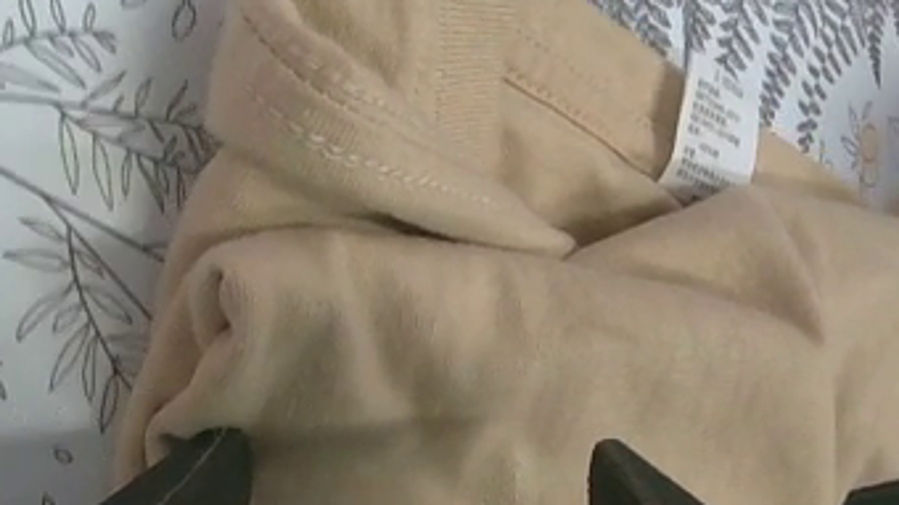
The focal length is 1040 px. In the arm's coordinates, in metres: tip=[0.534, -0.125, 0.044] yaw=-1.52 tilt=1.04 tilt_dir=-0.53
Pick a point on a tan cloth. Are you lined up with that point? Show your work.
Tan cloth: pixel (434, 284)
Going straight down, the gripper lands at: (376, 450)
Gap right in the picture: about 0.005 m
Gap up in the picture: about 0.025 m
Picture right, in the arm's axes = (cos(yaw), sin(yaw)) = (cos(-1.52), sin(-1.52)) = (0.051, -0.999)
Picture up, in the arm's axes = (-sin(yaw), cos(yaw)) = (0.999, 0.051)
Move = gap right * picture right + gap up * picture up = 0.005 * (0.051, -0.999) + 0.025 * (0.999, 0.051) = (0.025, -0.004) m
Goal = tip + move = (0.534, -0.125) + (0.025, -0.004) = (0.559, -0.129) m
Distance to move = sqrt(0.025^2 + (-0.004)^2) = 0.025 m
Lined up (within 0.02 m)? 0.025 >= 0.02, so no
